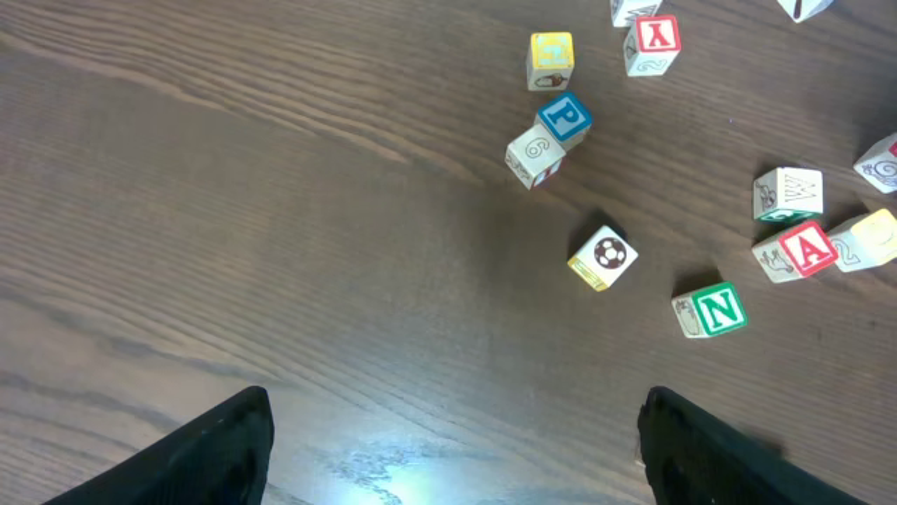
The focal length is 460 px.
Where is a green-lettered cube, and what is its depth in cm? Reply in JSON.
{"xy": [711, 314], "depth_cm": 29.2}
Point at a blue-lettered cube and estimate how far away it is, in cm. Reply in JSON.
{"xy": [565, 118], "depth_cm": 32.3}
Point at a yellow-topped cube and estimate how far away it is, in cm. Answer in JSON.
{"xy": [550, 58], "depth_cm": 33.4}
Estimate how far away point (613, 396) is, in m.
0.313
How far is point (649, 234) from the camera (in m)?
0.335
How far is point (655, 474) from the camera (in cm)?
8.5
